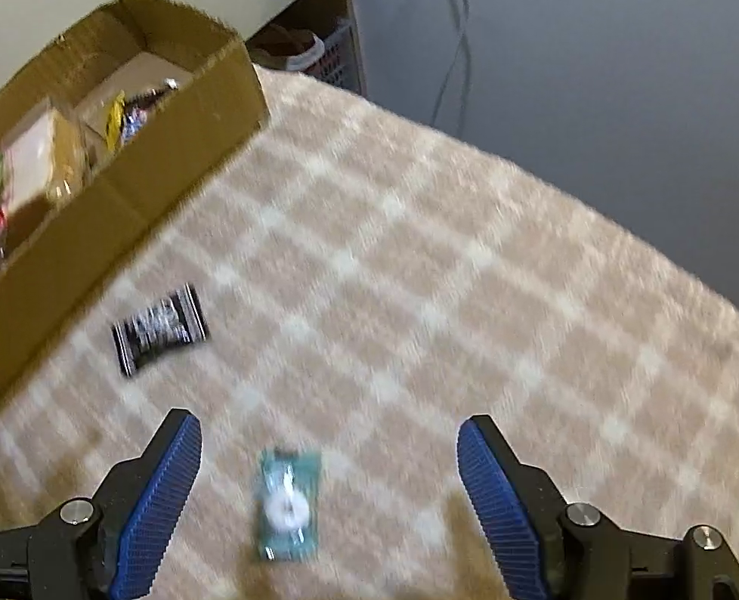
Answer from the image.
Q1. The teal candy @ (287,504) vs the checked worktop @ (474,292), which is nearer the lens?
A) the teal candy
B) the checked worktop
A1. A) the teal candy

Q2. Give an estimate of the distance between the teal candy @ (287,504) and the checked worktop @ (474,292).
A) 5.8 centimeters
B) 2.8 centimeters
C) 12.2 centimeters
A2. C) 12.2 centimeters

Q3. Which is nearest the camera out of point (534,26) and point (17,301)?
A) point (17,301)
B) point (534,26)
A3. A) point (17,301)

Q4. The black packet @ (160,328) to the cardboard box @ (140,187), how far?
A) 4.2 centimeters
B) 1.4 centimeters
C) 2.5 centimeters
D) 7.3 centimeters
A4. D) 7.3 centimeters

